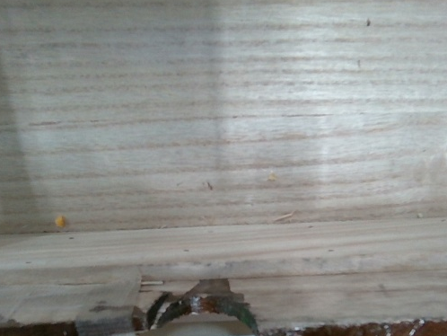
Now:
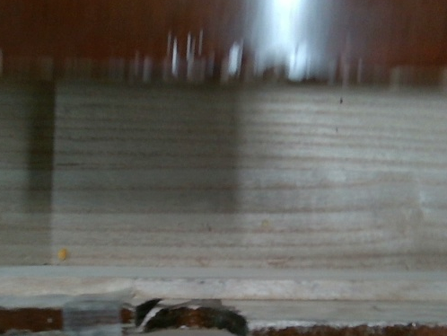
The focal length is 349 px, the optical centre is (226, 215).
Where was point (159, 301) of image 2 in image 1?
on the gripper
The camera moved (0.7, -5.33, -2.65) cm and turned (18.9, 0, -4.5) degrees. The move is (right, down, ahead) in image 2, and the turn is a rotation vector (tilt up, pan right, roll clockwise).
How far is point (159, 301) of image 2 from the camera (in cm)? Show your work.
Same point in image 1: it moves with the camera, so can't triangulate
Estimated depth ≈ 10.0 cm
